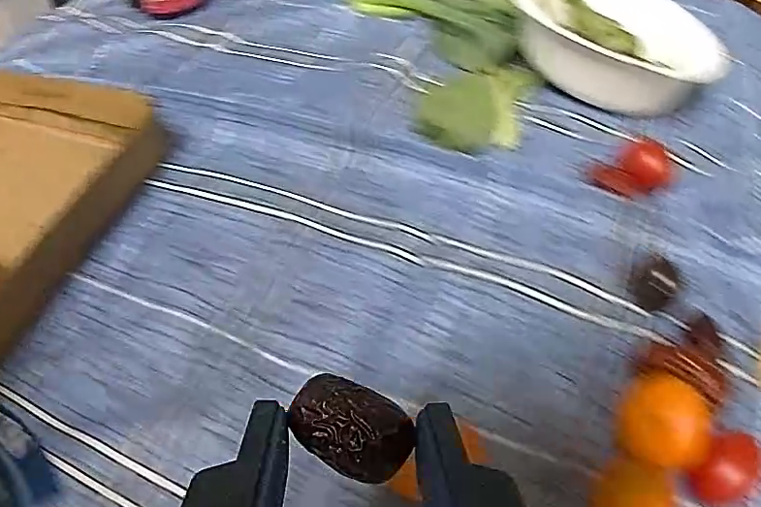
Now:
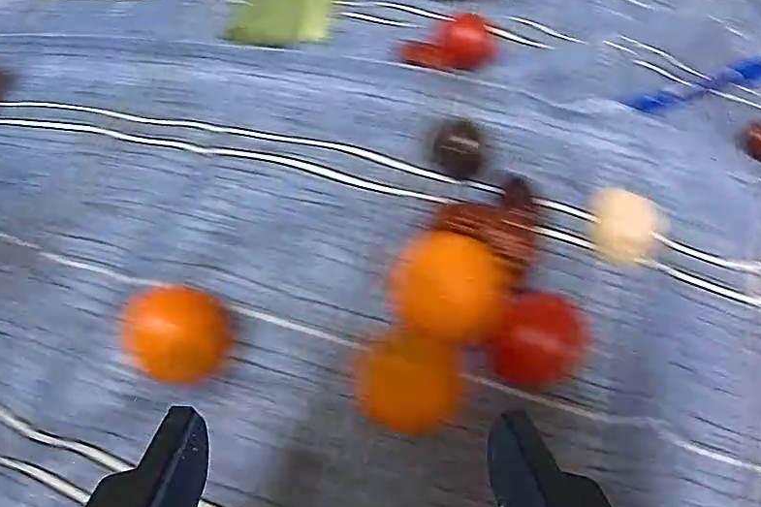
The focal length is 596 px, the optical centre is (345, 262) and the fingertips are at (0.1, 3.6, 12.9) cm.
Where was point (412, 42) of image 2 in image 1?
[598, 161]
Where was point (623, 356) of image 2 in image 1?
out of view
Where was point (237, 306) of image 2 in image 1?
[474, 428]
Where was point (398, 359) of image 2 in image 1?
[623, 485]
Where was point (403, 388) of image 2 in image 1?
out of view
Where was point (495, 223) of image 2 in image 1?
[699, 365]
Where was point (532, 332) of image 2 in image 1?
[727, 465]
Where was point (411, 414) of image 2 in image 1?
out of view
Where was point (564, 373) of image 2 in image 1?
[743, 497]
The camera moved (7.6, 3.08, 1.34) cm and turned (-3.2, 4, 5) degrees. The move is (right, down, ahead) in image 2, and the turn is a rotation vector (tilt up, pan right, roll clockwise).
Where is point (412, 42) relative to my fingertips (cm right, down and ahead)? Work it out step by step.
Same point in image 1: (598, 161)
Lens distortion: too large to triangulate
Depth by eye: about 28.8 cm
Right of the camera: about 3.4 cm
Down from the camera: about -11.2 cm
From the fingertips = (right, down, depth) - fingertips = (3.4, -11.2, 28.8) - (0.1, 3.6, 12.9) = (3.3, -14.8, 15.9) cm
Would closing now pinch that exact spot? no
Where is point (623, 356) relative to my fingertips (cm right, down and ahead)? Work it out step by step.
Same point in image 1: out of view, so can't triangulate
Depth by eye: about 19.1 cm
Right of the camera: about 9.8 cm
Down from the camera: about 3.3 cm
From the fingertips = (right, down, depth) - fingertips = (9.8, 3.3, 19.1) - (0.1, 3.6, 12.9) = (9.7, -0.3, 6.2) cm
Would closing now pinch that exact spot? no
